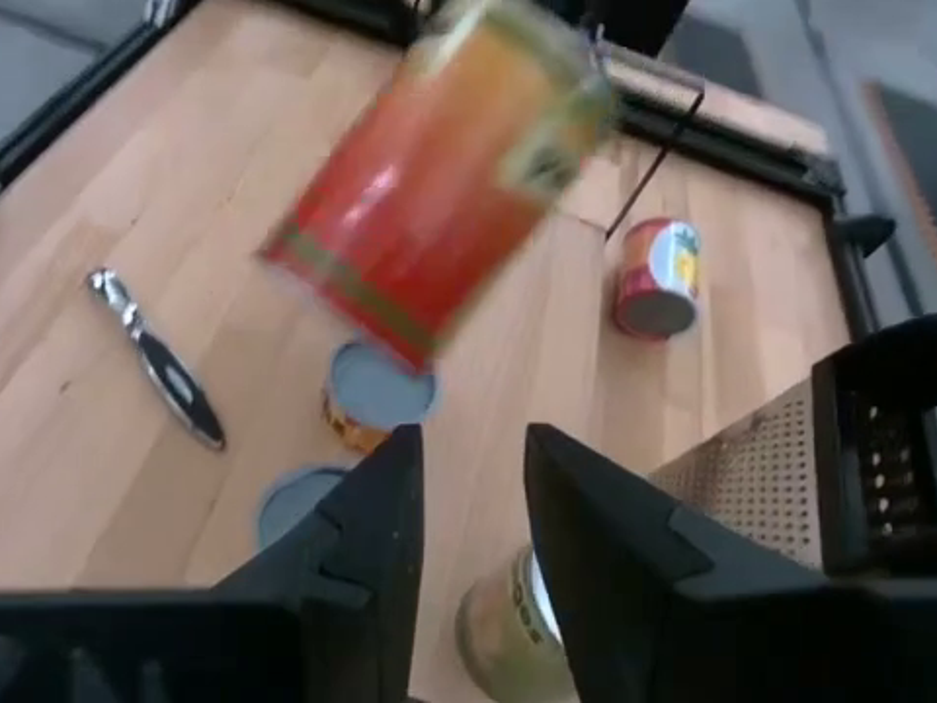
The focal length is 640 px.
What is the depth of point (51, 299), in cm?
41.5
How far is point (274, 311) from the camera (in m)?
0.45
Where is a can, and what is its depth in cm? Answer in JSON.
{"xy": [654, 284], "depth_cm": 48.4}
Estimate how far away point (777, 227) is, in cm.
67.5
